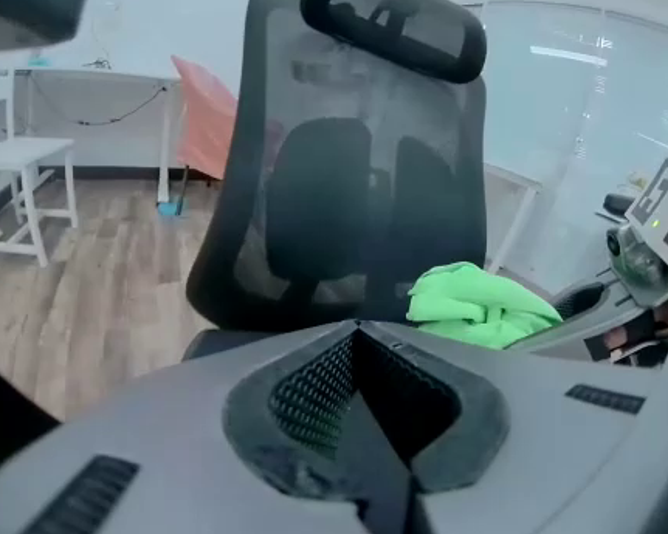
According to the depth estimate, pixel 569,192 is 1.187 metres from the camera.
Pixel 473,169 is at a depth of 0.361 metres.
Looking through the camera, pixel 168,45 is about 1.009 metres away.
